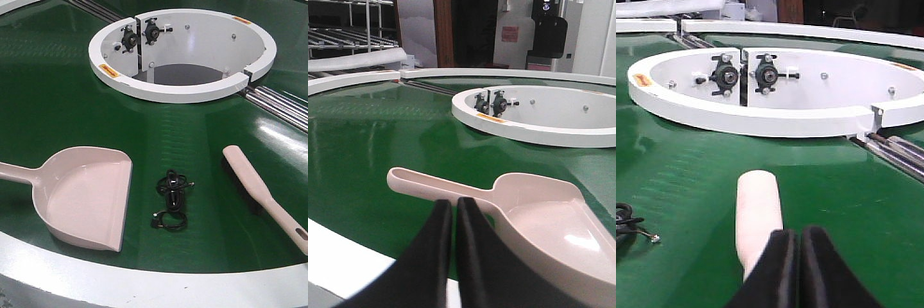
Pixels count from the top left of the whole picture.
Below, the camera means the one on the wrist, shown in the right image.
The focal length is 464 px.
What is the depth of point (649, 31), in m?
1.543
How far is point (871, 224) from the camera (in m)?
0.492
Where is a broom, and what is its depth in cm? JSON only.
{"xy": [758, 208], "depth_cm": 39.5}
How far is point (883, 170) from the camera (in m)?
0.626
